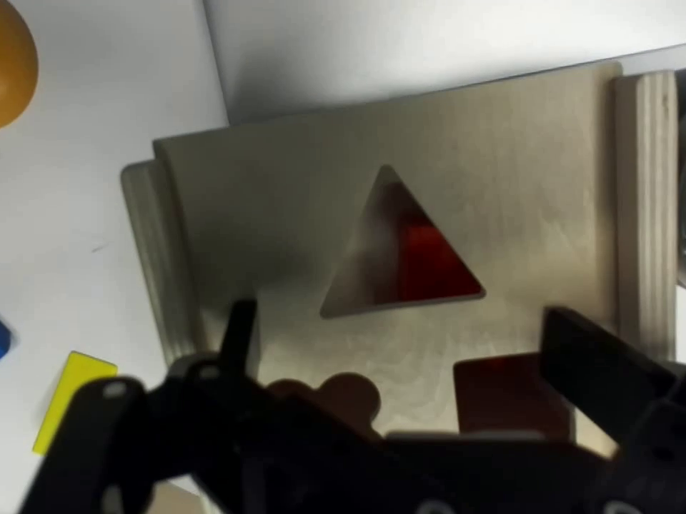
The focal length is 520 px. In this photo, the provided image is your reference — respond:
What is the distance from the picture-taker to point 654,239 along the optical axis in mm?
147

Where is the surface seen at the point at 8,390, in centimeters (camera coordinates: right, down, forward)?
(-19.8, 8.0, 29.7)

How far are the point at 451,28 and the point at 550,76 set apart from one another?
4.61 inches

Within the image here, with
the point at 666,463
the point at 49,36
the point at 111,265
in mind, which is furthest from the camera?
the point at 111,265

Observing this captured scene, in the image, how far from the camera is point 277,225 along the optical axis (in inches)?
5.93

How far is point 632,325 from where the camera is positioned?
6.07 inches

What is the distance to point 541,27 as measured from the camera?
0.817 feet

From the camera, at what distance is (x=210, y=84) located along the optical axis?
0.256m

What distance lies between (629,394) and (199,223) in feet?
0.367

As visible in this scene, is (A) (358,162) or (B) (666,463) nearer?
(B) (666,463)

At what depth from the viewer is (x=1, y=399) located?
298mm

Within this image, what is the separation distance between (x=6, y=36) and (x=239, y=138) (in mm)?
172

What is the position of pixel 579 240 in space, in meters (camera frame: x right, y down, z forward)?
(0.067, -0.005, 0.155)

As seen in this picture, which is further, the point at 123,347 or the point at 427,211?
the point at 123,347

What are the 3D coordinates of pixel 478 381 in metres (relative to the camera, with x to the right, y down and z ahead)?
(0.040, 0.038, 0.162)

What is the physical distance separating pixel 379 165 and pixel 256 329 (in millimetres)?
58

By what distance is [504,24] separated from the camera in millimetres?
248

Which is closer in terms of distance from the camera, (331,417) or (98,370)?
(331,417)

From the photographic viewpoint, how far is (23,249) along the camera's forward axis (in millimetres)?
275

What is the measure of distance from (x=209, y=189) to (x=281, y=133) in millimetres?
26

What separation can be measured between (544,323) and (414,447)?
3.30 inches

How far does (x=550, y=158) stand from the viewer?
150 mm

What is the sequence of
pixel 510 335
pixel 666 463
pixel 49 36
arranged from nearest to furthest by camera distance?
pixel 666 463, pixel 510 335, pixel 49 36
